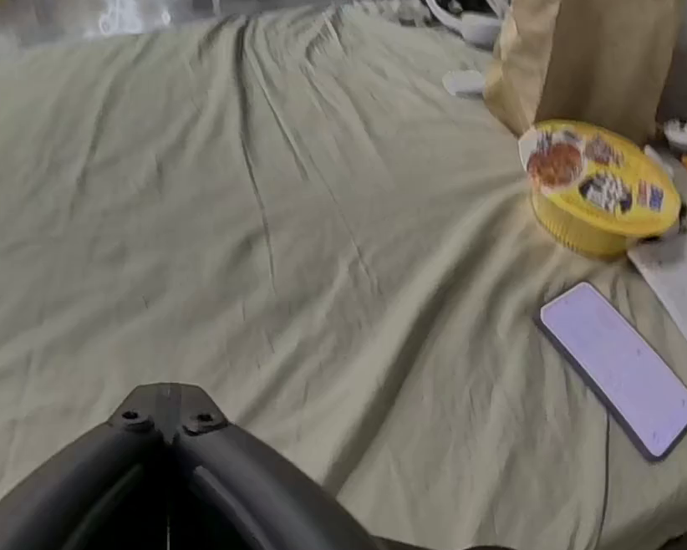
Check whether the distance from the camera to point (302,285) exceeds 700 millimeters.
no
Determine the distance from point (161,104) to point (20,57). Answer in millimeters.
Roughly 553 millimeters.
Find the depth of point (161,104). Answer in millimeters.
I'd estimate 623 millimeters.
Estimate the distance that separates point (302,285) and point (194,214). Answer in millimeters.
Estimated: 142 millimeters.
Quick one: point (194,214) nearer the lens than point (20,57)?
yes
